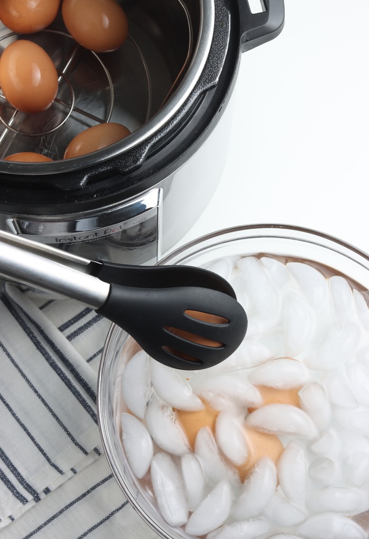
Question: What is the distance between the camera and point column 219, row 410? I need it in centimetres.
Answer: 64.5 cm.

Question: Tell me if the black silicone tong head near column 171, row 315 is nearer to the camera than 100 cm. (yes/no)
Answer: Yes.

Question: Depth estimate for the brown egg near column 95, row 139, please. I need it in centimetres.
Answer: 66.3 cm.

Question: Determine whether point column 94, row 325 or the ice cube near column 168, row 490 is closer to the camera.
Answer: The ice cube near column 168, row 490.

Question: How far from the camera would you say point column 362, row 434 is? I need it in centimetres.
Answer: 65.2 cm.

